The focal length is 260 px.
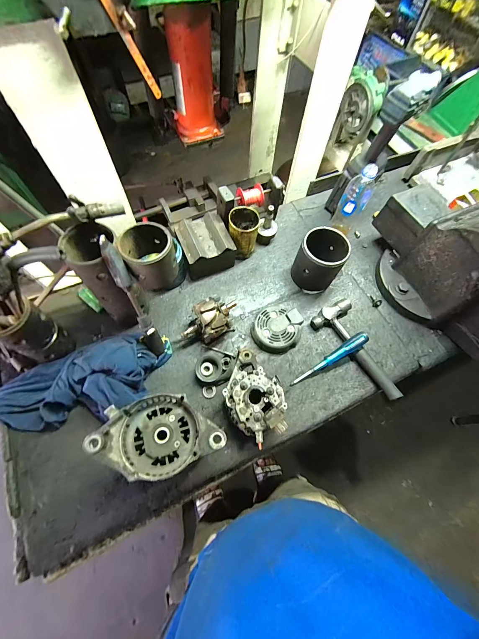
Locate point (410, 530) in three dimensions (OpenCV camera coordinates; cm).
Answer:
(75.3, 93.2, 116.1)

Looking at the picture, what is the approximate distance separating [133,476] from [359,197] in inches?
28.41

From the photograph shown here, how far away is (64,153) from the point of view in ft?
1.822

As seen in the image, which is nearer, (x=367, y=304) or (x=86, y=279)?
(x=86, y=279)

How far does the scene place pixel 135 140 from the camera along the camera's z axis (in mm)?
2136

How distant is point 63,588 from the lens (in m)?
1.025

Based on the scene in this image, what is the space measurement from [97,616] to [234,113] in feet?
9.574

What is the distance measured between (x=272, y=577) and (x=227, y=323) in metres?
0.401

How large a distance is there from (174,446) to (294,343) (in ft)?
1.093

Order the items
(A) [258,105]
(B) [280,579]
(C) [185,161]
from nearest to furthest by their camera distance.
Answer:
(B) [280,579] → (A) [258,105] → (C) [185,161]

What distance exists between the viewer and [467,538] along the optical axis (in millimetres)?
1154

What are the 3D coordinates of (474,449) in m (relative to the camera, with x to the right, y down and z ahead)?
(1.217, 0.675, 1.361)

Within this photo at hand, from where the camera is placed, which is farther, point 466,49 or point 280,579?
point 466,49

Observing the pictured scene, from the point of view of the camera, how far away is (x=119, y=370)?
49.2 cm

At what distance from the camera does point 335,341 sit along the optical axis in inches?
24.75

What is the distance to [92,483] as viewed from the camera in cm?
49.0

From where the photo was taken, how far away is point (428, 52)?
1.193 metres

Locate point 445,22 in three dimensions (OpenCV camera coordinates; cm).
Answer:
(96.0, -138.4, 122.7)

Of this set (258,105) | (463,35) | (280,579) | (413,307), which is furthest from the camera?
(463,35)

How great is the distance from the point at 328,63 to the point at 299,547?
0.935 meters

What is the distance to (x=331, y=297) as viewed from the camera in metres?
0.683

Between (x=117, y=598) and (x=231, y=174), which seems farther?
(x=231, y=174)

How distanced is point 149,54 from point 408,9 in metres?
1.407
